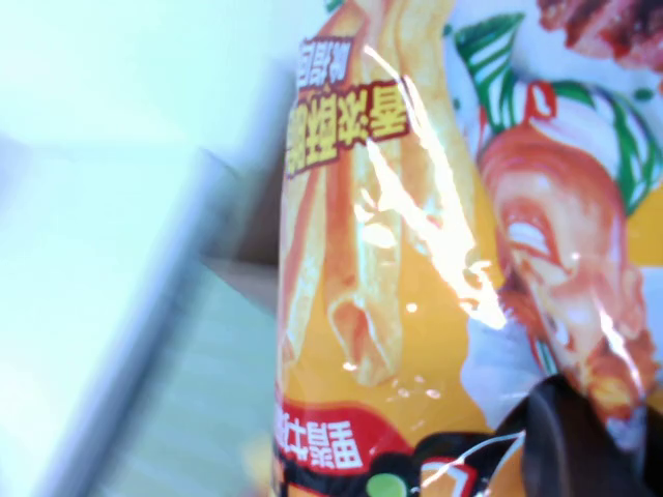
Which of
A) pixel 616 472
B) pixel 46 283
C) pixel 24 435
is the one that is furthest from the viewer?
pixel 46 283

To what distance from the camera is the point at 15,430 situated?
0.795 meters

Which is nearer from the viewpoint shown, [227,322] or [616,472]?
[616,472]

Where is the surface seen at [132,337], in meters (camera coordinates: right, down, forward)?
(-0.242, 0.090, 0.773)

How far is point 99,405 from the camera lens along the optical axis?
2.428 feet

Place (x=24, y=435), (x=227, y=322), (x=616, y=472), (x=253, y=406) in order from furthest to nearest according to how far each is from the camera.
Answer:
(x=24, y=435)
(x=227, y=322)
(x=253, y=406)
(x=616, y=472)

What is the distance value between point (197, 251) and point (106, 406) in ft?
0.690

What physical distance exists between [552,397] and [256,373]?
1.801 feet

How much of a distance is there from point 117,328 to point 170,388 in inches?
5.36

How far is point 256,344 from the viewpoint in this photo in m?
0.656

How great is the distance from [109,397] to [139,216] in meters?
0.264

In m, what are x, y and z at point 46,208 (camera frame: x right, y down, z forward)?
(-0.469, -0.091, 1.047)

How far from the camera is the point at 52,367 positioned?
2.687 ft

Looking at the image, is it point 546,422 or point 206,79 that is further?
point 206,79

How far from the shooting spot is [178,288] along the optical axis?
0.767m

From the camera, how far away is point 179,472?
24.85 inches

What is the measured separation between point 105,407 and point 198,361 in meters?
0.140

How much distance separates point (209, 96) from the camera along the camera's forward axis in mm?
716

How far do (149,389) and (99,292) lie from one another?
19.7 cm

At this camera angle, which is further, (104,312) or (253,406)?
(104,312)

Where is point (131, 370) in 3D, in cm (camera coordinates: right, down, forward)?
(-23.4, 12.6, 74.4)

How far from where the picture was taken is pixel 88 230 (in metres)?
0.943

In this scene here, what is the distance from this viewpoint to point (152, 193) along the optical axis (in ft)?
2.928
